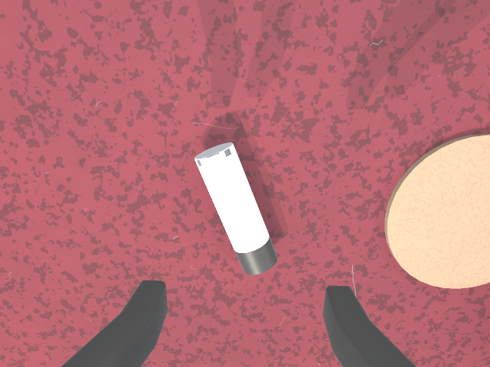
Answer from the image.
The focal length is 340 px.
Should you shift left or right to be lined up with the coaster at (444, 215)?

right

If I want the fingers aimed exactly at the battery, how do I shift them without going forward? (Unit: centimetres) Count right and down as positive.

(-0.5, -0.9)

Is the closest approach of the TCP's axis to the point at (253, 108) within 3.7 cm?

no

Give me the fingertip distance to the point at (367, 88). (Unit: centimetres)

12.0

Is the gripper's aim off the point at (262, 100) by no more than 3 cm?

no

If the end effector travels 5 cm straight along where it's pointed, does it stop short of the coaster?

yes

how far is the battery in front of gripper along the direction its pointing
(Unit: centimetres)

5.7

